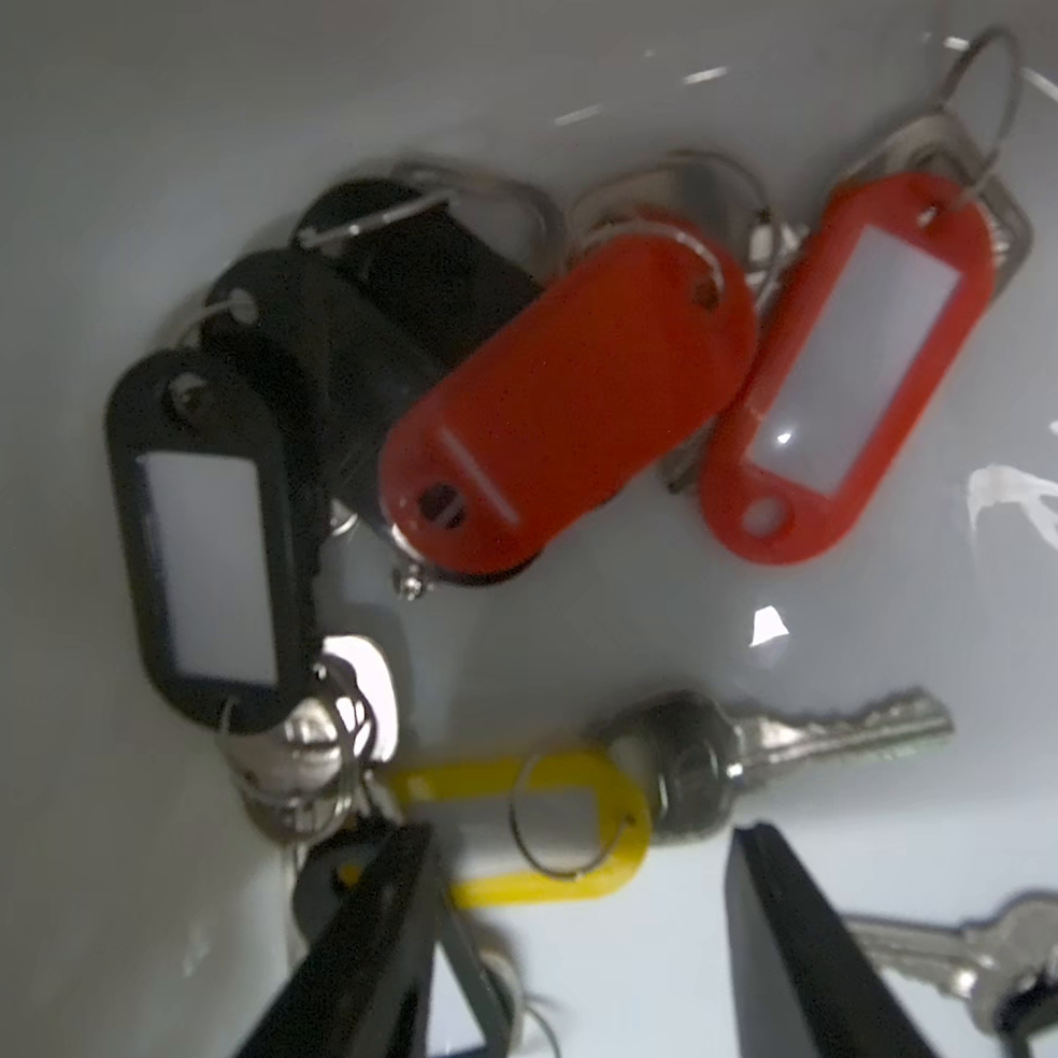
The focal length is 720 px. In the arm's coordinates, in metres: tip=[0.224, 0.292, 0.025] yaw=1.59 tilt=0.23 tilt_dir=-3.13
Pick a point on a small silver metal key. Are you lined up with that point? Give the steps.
Small silver metal key: pixel (697, 754)
Spot straight below the gripper: (554, 802)
Offset right in the picture ≈ 0.021 m
Offset up in the picture ≈ 0.008 m
Picture right, in the arm's axes = (cos(yaw), sin(yaw)) = (cos(1.59), sin(1.59)) = (-0.019, 1.000)
Picture up, in the arm's axes = (-sin(yaw), cos(yaw)) = (-1.000, -0.019)
Move = offset right · picture right + offset up · picture up = 0.021 · (-0.019, 1.000) + 0.008 · (-1.000, -0.019) = (-0.008, 0.021) m
Target = tip + move = (0.224, 0.292) + (-0.008, 0.021) = (0.216, 0.313) m
Length of the move = √((-0.008)² + 0.021²) = 0.022 m
Lined up (within 0.02 m)? 0.022 ≥ 0.02, so no
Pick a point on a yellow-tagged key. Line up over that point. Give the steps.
Yellow-tagged key: pixel (546, 853)
Spot straight below the gripper: (554, 802)
Offset right in the picture ≈ -0.001 m
Offset up in the picture ≈ -0.008 m
Picture right, in the arm's axes = (cos(yaw), sin(yaw)) = (cos(1.59), sin(1.59)) = (-0.019, 1.000)
Picture up, in the arm's axes = (-sin(yaw), cos(yaw)) = (-1.000, -0.019)
Move = offset right · picture right + offset up · picture up = -0.001 · (-0.019, 1.000) + (-0.008) · (-1.000, -0.019) = (0.008, -0.001) m
Target = tip + move = (0.224, 0.292) + (0.008, -0.001) = (0.232, 0.291) m
Length of the move = √(0.008² + (-0.001)²) = 0.008 m
Lined up to begin with (within 0.02 m)? 0.008 < 0.02, so yes
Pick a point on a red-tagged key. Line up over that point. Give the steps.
Red-tagged key: pixel (611, 369)
Spot straight below the gripper: (554, 802)
Offset right in the picture ≈ 0.006 m
Offset up in the picture ≈ 0.062 m
Picture right, in the arm's axes = (cos(yaw), sin(yaw)) = (cos(1.59), sin(1.59)) = (-0.019, 1.000)
Picture up, in the arm's axes = (-sin(yaw), cos(yaw)) = (-1.000, -0.019)
Move = offset right · picture right + offset up · picture up = 0.006 · (-0.019, 1.000) + 0.062 · (-1.000, -0.019) = (-0.062, 0.005) m
Target = tip + move = (0.224, 0.292) + (-0.062, 0.005) = (0.162, 0.297) m
Length of the move = √((-0.062)² + 0.005²) = 0.062 m
Lined up to begin with (within 0.02 m)? 0.062 ≥ 0.02, so no
